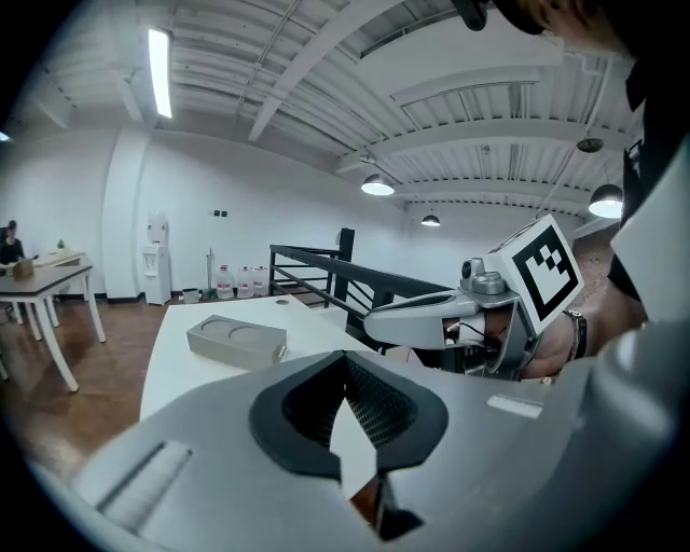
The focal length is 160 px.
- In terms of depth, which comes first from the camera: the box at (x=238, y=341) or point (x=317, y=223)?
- The box at (x=238, y=341).
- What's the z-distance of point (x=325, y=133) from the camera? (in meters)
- Approx. 2.22 meters.
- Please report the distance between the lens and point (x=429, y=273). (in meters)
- Approx. 5.15 meters.
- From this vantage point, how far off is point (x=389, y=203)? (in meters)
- Approx. 4.78 meters.
